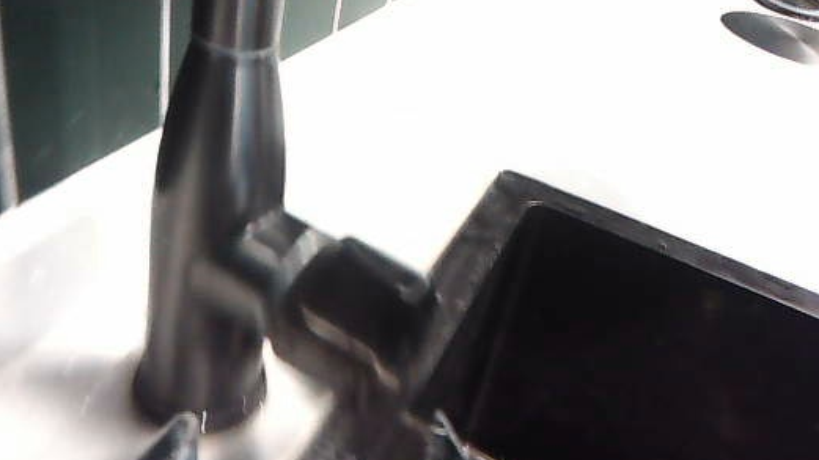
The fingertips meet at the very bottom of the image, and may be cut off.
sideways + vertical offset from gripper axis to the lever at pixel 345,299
Left 0.2 cm and down 5.2 cm.
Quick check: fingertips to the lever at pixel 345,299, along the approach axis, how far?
9.1 cm.
